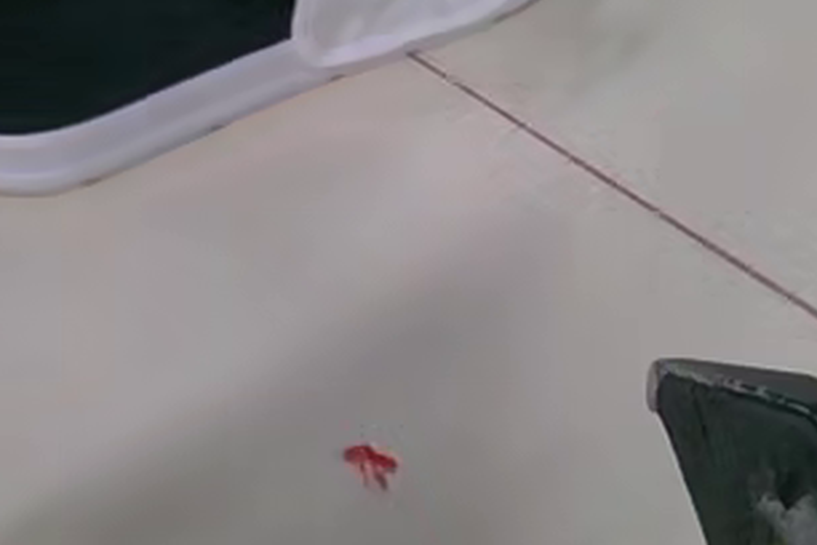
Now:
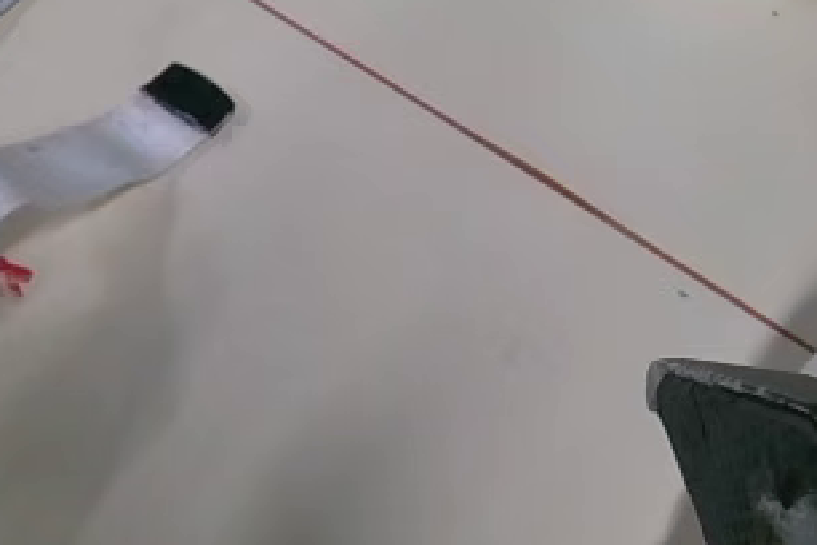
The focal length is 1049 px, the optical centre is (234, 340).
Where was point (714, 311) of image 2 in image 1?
out of view
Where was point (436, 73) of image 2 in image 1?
[811, 266]
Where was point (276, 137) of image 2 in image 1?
[641, 329]
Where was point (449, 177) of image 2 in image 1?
out of view
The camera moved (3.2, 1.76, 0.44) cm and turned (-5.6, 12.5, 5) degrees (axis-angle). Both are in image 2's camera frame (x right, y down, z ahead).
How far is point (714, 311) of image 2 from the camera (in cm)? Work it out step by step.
In image 1: out of view, so can't triangulate
Estimated depth ≈ 27.6 cm
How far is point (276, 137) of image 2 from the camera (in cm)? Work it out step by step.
In image 1: (641, 329)
Lens distortion: small
Without the rotation = (641, 329) rotated by (5.6, -12.5, -5) degrees = (390, 205)
Parallax in x = 390 - 276 = 114 px
Pixels from centre = 390 - 234 = 156 px
Depth = (focal length · move right - pixels from centre · move ahead) / parallax = (1049 · 3.2 - 156 · 0.44) / 114 = (3356.8 - 68.64) / 114 = 3288.16 / 114 = 28.8 cm
